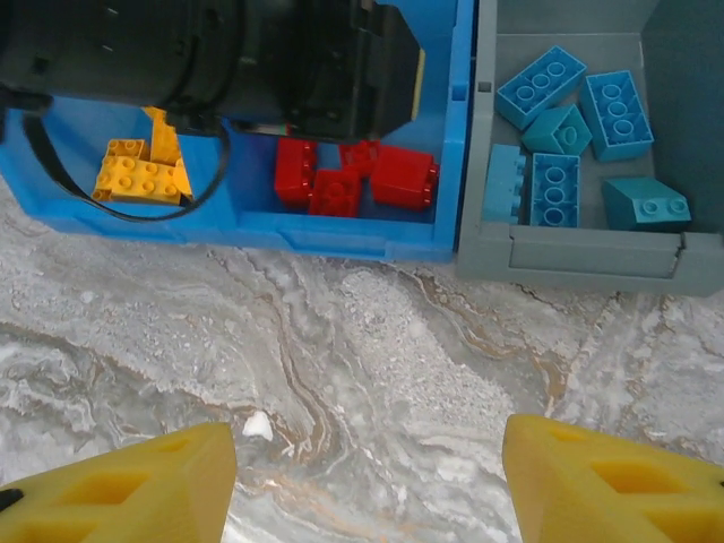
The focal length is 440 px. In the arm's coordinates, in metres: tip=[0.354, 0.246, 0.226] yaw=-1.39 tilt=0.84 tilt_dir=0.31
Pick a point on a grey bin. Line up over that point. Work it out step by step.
Grey bin: pixel (588, 253)
Where the gripper would land: (414, 448)
Offset right in the picture ~ 0.110 m
Offset up in the picture ~ 0.102 m
Picture right, in the arm's axes = (cos(yaw), sin(yaw)) = (cos(-1.39), sin(-1.39)) = (0.180, -0.984)
Picture up, in the arm's axes = (-sin(yaw), cos(yaw)) = (0.984, 0.180)
Move = offset right * picture right + offset up * picture up = 0.110 * (0.180, -0.984) + 0.102 * (0.984, 0.180) = (0.120, -0.090) m
Target = tip + move = (0.354, 0.246) + (0.120, -0.090) = (0.474, 0.156) m
Length of the move = sqrt(0.120**2 + (-0.090)**2) = 0.150 m
Lined up to begin with (within 0.02 m)? 0.150 >= 0.02, so no
